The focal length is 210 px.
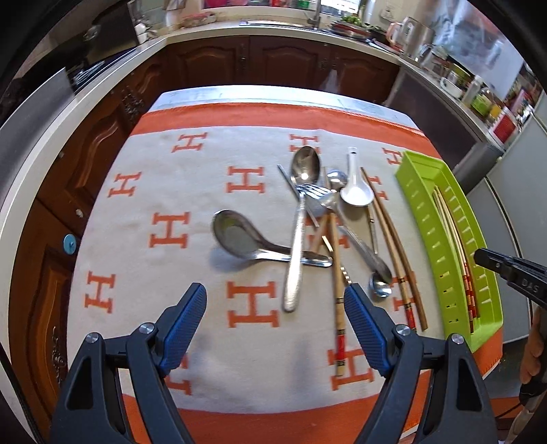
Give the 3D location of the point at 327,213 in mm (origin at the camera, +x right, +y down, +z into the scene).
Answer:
(61, -20, 229)

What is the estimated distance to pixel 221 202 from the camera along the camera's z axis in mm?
234

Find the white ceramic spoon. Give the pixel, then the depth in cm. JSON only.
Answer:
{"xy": [356, 191], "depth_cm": 25.3}

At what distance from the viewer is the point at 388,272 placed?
0.675ft

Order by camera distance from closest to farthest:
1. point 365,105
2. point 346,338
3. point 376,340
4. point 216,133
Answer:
1. point 376,340
2. point 346,338
3. point 216,133
4. point 365,105

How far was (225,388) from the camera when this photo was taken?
0.145m

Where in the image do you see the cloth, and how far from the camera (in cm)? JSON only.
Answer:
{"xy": [171, 191], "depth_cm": 23.5}

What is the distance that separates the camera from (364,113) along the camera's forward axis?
0.391 meters

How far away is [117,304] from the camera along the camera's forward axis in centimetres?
16.5

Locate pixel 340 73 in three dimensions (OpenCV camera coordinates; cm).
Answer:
(32.2, -75.4, 75.3)

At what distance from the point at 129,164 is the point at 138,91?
17.34 inches

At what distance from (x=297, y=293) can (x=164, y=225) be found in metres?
0.158

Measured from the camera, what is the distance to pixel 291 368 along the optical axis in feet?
0.523

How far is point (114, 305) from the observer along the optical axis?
0.164 m

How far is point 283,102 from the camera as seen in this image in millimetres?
364

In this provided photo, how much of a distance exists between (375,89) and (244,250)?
1.140 m

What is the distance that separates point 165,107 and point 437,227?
0.516m

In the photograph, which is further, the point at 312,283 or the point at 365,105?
the point at 365,105

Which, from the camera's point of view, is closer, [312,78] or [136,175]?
[136,175]
